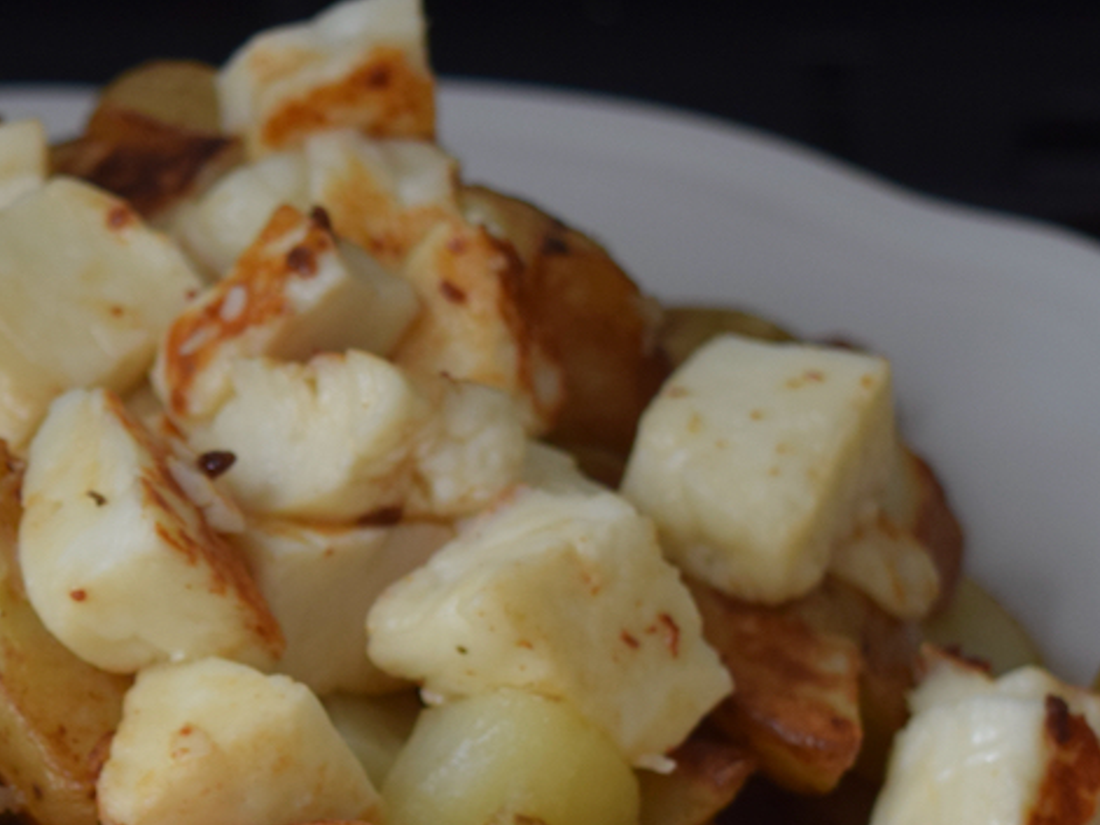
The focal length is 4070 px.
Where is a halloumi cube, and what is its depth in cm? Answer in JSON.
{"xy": [557, 618], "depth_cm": 34.8}
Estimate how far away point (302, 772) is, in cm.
34.1
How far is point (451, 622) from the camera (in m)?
0.350
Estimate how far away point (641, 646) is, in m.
0.356
